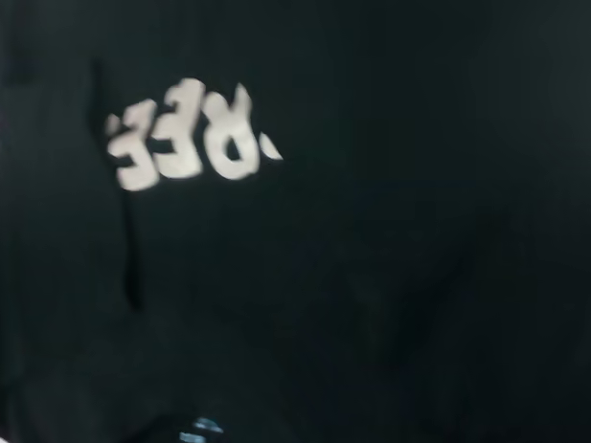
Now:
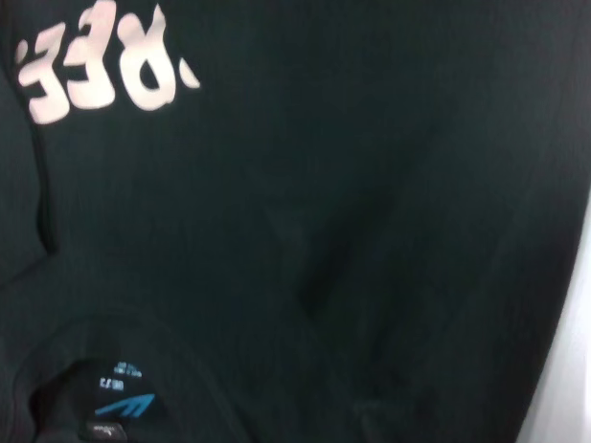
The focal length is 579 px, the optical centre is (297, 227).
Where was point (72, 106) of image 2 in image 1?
[159, 175]
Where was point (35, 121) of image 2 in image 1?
[124, 187]
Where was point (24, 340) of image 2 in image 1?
[109, 393]
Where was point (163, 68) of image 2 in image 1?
[246, 142]
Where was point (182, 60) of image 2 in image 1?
[264, 135]
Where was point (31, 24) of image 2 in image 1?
[118, 99]
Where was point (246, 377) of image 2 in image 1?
[327, 437]
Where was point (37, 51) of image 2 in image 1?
[126, 125]
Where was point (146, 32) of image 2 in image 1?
[230, 110]
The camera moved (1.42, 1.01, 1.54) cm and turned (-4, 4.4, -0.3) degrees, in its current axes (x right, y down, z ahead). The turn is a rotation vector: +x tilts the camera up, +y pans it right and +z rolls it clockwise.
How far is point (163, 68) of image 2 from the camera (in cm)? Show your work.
Same point in image 1: (246, 142)
Lens distortion: small
Corrected for the turn = (246, 142) rotated by (4, -4.4, 0.3) degrees = (200, 99)
Parallax in x = 200 - 163 = 37 px
Pixels from centre = 200 - 297 = -97 px
Depth = (focal length * move right - pixels from centre * move ahead) / parallax = (579 * 1.42 - (-97) * 1.54) / 37 = (822.18 - (-149.38)) / 37 = 971.56 / 37 = 26.3 cm
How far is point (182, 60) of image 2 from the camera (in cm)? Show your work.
Same point in image 1: (264, 135)
Lens distortion: small
Corrected for the turn = (264, 135) rotated by (4, -4.4, 0.3) degrees = (219, 92)
Parallax in x = 219 - 182 = 37 px
Pixels from centre = 219 - 297 = -78 px
Depth = (focal length * move right - pixels from centre * move ahead) / parallax = (579 * 1.42 - (-78) * 1.54) / 37 = (822.18 - (-120.12)) / 37 = 942.3 / 37 = 25.5 cm
